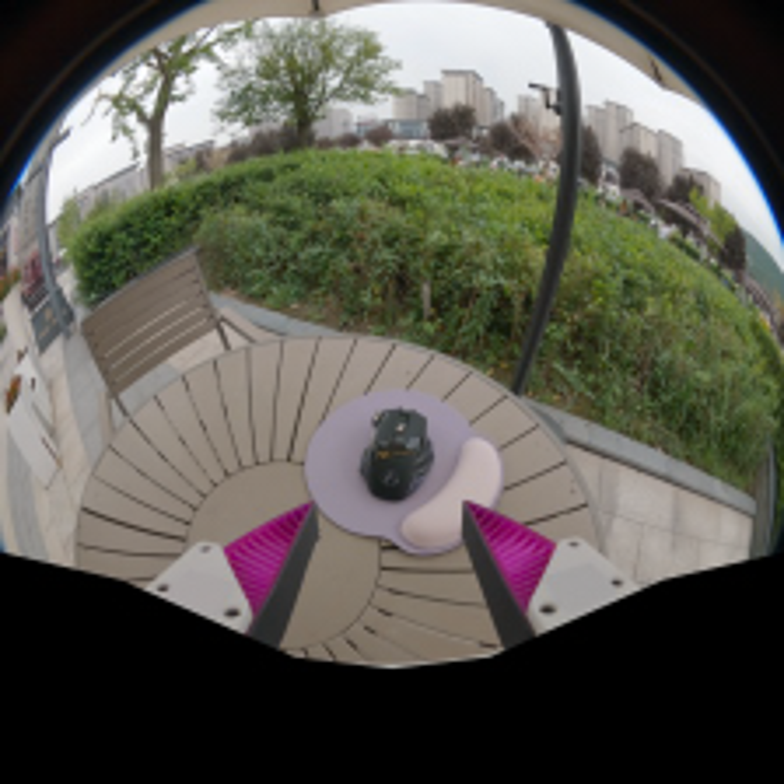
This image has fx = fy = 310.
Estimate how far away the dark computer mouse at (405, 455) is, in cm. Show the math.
True size ≈ 8.1 cm
Edges: (365, 455), (432, 455)
Size in the image = 432 - 365 = 67 px
Distance from the camera = focal length · true size / size in the image = 310 · 8.1 / 67 = 37.5 cm
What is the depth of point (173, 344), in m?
0.818
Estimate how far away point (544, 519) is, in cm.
32.1
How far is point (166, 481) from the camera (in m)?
0.341
